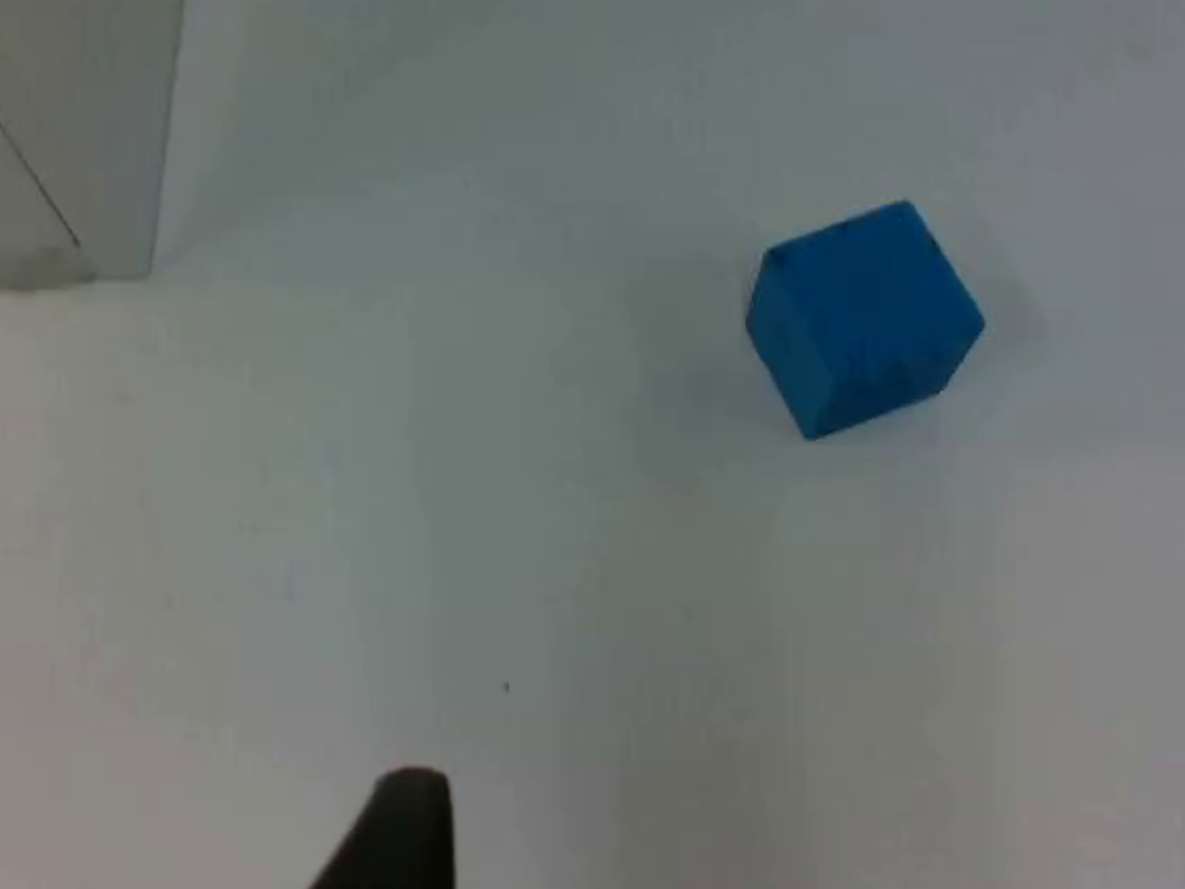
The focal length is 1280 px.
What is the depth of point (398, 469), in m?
0.432
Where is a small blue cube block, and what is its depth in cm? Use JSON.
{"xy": [867, 317], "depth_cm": 38.8}
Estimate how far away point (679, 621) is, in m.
0.407
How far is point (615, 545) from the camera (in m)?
0.418
